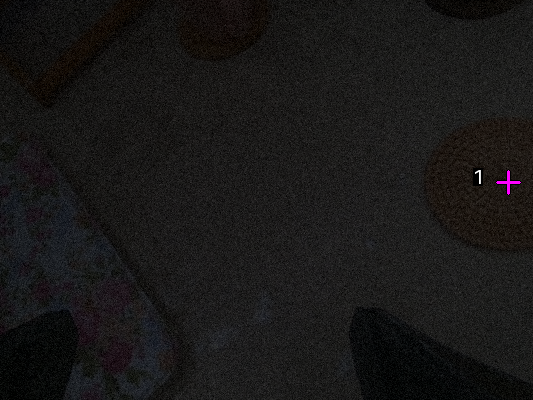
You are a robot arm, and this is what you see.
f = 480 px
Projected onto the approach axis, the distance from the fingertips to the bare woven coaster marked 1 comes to 16cm.
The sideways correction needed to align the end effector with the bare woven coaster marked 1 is 19cm right.
